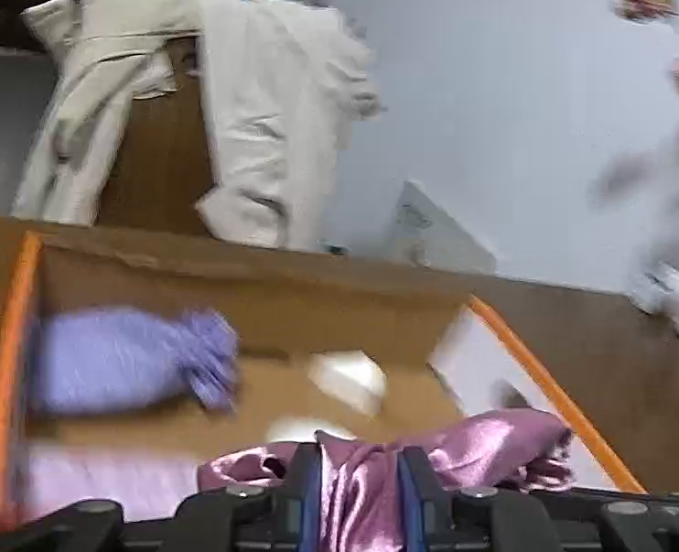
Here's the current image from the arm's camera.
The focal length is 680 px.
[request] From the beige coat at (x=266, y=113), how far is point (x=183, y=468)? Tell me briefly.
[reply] Best guess: 0.873 m.
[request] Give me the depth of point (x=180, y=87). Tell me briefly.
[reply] Somewhere near 1.059 m.
